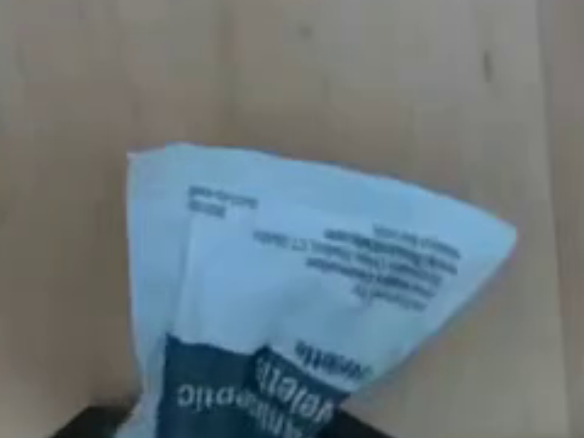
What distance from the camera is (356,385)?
0.100 meters

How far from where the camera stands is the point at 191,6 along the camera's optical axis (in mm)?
90

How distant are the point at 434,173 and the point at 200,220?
1.12 inches

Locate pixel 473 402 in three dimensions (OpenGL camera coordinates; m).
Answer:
(0.023, -0.024, -0.108)

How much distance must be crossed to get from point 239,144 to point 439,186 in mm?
24

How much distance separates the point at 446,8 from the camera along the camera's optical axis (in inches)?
3.74

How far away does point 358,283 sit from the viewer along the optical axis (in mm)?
96

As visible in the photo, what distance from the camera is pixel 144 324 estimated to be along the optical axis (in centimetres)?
9.6

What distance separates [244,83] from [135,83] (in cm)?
1.3

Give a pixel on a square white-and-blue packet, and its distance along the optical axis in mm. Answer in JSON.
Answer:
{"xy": [285, 346], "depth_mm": 98}

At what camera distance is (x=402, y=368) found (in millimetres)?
104

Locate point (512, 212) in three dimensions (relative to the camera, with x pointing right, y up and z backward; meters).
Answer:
(0.026, 0.000, -0.102)

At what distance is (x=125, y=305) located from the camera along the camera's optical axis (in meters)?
0.096

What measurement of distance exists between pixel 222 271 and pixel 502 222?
3.4 centimetres

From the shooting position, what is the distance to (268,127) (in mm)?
95

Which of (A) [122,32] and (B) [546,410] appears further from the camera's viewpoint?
(B) [546,410]
